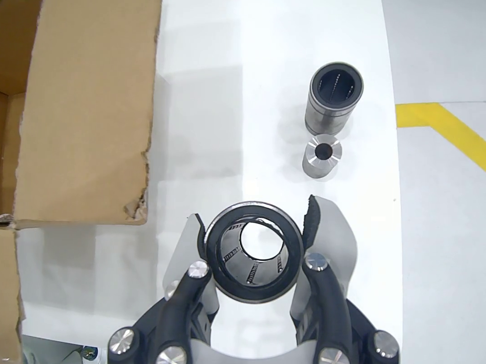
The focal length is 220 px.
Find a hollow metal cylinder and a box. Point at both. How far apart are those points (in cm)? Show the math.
Hollow metal cylinder: pixel (336, 85), depth ≈ 23.1 cm
Box: pixel (67, 57), depth ≈ 13.8 cm
Difference in the image plane ≈ 22.0 cm
Depth difference = 23.1 - 13.8 = 9.3 cm
Distance = √(difference in the image plane² + depth difference²) = √(22.0² + 9.3²) = 23.9 cm
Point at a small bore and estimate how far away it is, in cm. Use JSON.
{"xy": [322, 151], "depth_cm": 23.2}
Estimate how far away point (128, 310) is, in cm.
30.1
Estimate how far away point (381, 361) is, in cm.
6.3
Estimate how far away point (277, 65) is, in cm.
28.6
